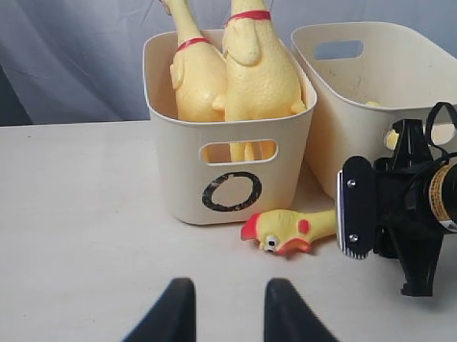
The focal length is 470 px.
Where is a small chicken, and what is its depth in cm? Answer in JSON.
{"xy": [282, 231], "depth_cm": 49.5}
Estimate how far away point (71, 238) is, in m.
0.524
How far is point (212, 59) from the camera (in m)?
0.576
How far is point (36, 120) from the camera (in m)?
1.031
